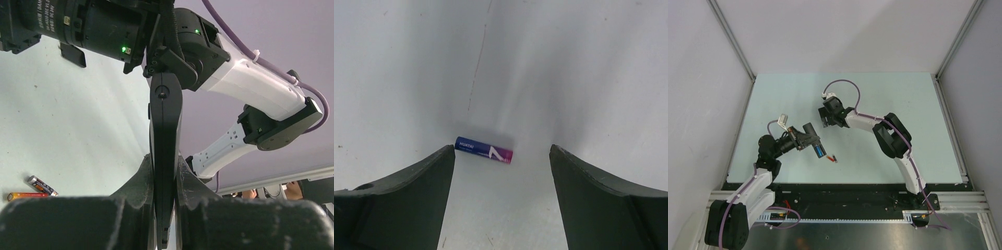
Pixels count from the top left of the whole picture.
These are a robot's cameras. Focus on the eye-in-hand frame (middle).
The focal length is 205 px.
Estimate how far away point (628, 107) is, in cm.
15.1
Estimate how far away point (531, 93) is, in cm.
15.6
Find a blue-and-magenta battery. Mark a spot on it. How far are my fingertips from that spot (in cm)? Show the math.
Where the fingertips would meet: pixel (501, 149), depth ≈ 14.9 cm
Blue-and-magenta battery: pixel (484, 149), depth ≈ 15.4 cm
Ahead = object depth − fingertip depth = 15.4 − 14.9 = 0.5 cm
Right of the fingertips ≈ -1.3 cm
Down from the fingertips ≈ 0.1 cm
Distance = √(ahead² + right² + down²) = √(0.5² + (-1.3)² + 0.1²) = 1.4 cm
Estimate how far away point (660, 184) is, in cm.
15.5
